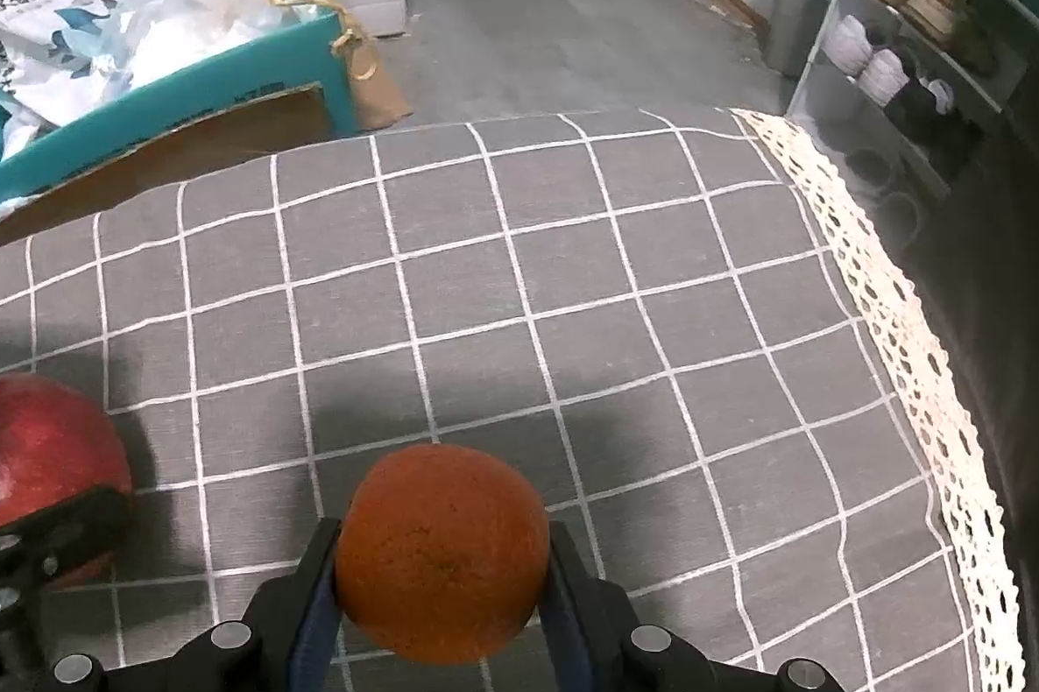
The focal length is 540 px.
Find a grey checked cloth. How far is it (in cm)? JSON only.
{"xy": [611, 302], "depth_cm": 18.1}
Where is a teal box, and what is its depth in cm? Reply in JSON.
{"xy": [290, 58], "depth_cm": 31.7}
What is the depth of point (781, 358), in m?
0.16
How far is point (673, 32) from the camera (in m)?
0.93
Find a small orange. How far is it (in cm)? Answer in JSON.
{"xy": [446, 540], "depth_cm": 9.0}
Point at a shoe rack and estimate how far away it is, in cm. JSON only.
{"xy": [850, 129], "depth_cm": 68.3}
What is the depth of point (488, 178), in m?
0.19
